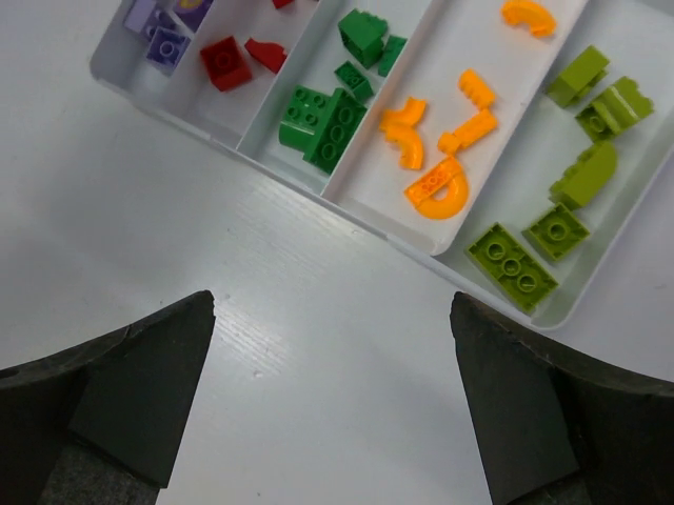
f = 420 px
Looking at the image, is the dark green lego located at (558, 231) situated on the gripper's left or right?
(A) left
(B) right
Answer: (B) right
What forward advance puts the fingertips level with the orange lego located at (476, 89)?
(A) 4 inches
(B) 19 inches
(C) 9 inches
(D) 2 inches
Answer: (C) 9 inches
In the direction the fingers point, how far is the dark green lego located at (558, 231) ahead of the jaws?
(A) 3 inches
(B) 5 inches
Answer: (B) 5 inches
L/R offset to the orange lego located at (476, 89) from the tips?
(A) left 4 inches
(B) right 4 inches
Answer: (B) right 4 inches
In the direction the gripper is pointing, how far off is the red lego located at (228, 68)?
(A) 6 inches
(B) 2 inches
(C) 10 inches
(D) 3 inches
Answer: (C) 10 inches
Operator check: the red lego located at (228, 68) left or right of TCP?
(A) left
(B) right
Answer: (A) left
